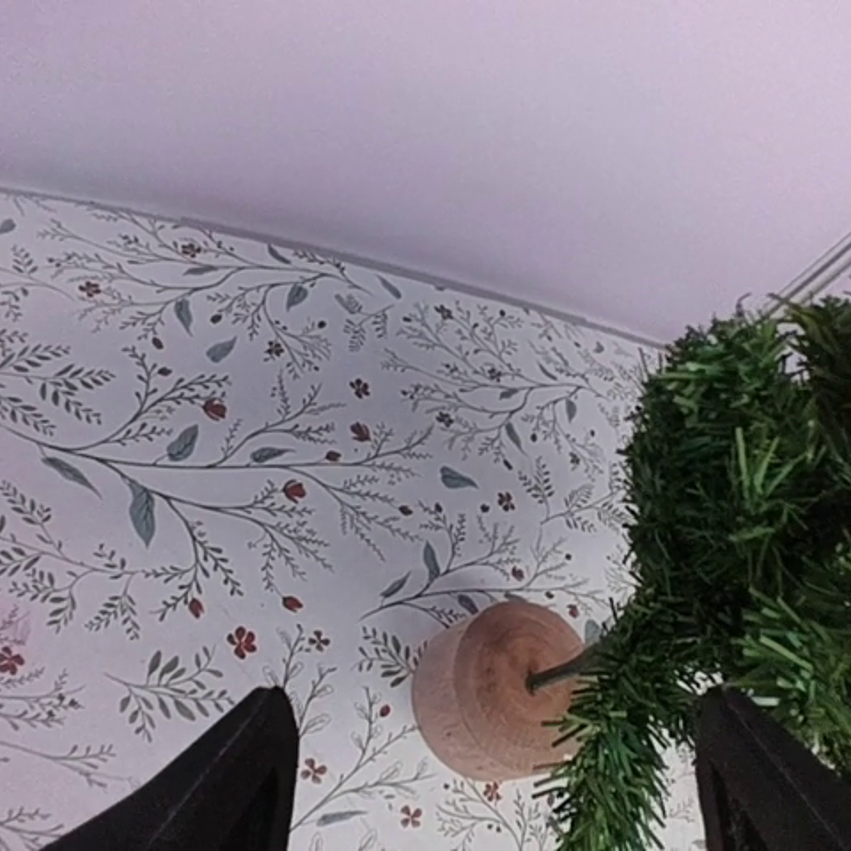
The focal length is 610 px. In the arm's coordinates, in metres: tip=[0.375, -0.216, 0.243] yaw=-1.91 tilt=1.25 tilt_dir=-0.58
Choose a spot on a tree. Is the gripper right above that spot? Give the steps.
Tree: at (848, 461)
Spot straight below the gripper: (213, 783)
Offset right in the image ~ 0.082 m
Offset up in the image ~ 0.062 m
Image right, in the arm's axes = (cos(yaw), sin(yaw)) = (cos(-1.91), sin(-1.91)) = (-0.333, -0.943)
Image up, in the arm's axes = (-sin(yaw), cos(yaw)) = (0.943, -0.333)
Move = offset right * image right + offset up * image up = 0.082 * (-0.333, -0.943) + 0.062 * (0.943, -0.333) = (0.031, -0.098) m
Goal = tip + move = (0.375, -0.216) + (0.031, -0.098) = (0.406, -0.314) m
Distance to move = sqrt(0.031**2 + (-0.098)**2) = 0.103 m
Lined up (within 0.02 m)? 0.103 >= 0.02, so no
